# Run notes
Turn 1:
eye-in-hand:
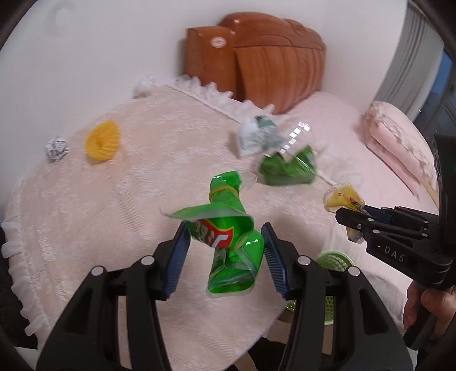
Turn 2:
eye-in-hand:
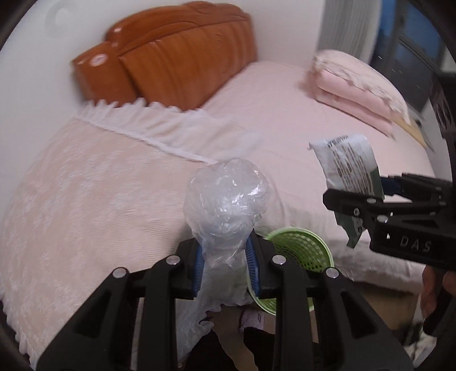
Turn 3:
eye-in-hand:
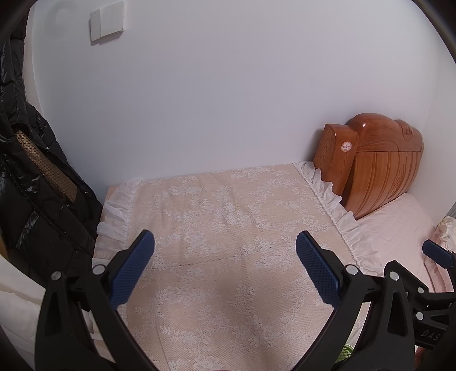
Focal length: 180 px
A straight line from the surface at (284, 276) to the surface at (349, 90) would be 0.646 meters long.
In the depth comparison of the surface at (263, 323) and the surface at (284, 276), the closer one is the surface at (263, 323).
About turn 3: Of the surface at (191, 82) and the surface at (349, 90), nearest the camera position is the surface at (191, 82).
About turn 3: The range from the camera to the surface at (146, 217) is 0.434 meters.
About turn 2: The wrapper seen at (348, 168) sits 0.116 meters from the camera.
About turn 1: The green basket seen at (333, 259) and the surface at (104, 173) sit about 0.756 meters from each other.
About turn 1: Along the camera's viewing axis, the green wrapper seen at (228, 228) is 0.092 meters out.
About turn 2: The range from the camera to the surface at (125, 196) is 0.223 meters.
